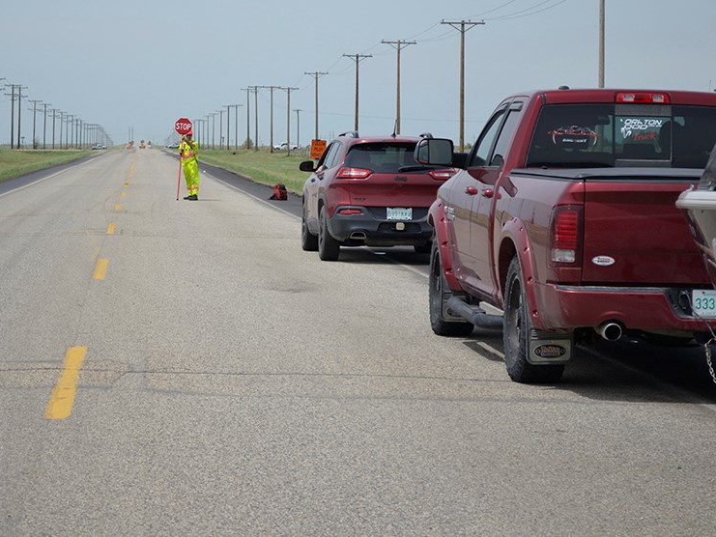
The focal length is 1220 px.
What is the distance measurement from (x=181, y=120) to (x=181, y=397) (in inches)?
1271

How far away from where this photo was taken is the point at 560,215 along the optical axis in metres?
7.56

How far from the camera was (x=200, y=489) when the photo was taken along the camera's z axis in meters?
5.74

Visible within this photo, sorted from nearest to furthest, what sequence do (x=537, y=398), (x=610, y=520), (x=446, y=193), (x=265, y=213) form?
1. (x=610, y=520)
2. (x=537, y=398)
3. (x=446, y=193)
4. (x=265, y=213)

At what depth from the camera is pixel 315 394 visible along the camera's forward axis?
26.2 feet

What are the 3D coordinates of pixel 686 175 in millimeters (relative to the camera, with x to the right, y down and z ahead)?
(2078, -590, 7710)

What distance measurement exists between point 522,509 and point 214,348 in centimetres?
476

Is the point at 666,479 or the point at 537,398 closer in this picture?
the point at 666,479

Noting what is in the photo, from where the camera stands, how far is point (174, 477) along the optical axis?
5945 mm

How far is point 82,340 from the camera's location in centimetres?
1006

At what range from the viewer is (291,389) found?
815 cm

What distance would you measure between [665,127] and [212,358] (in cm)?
380

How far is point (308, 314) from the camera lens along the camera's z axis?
1186 cm

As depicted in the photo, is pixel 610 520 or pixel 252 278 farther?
pixel 252 278

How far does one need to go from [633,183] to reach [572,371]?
2057mm

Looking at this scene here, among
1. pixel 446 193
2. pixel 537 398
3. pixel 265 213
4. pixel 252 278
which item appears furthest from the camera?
pixel 265 213

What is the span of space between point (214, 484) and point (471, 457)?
1.39 metres

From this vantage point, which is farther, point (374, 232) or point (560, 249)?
point (374, 232)

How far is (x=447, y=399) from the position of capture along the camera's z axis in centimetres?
792

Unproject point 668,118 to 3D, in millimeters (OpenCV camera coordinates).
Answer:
(2265, -1097, 8903)

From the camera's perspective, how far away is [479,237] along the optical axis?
9.52 meters

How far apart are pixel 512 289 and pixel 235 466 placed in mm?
3142

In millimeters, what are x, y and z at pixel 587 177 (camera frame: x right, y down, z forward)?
(1418, -563, 7520)
